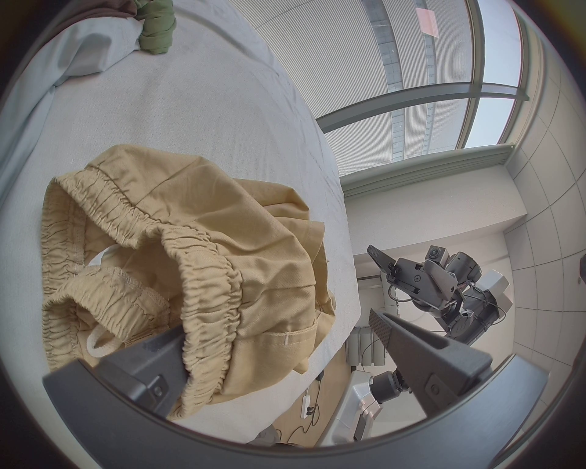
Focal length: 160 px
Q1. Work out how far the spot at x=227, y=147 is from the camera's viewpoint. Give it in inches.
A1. 8.5 inches

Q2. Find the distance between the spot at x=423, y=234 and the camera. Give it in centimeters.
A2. 155.6 centimeters

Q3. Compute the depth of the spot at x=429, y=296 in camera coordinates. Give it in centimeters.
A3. 16.5 centimeters

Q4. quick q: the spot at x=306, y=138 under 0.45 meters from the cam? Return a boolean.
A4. false

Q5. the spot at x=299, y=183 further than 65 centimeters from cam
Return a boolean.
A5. false

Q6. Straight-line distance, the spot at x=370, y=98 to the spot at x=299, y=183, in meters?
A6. 1.297 meters

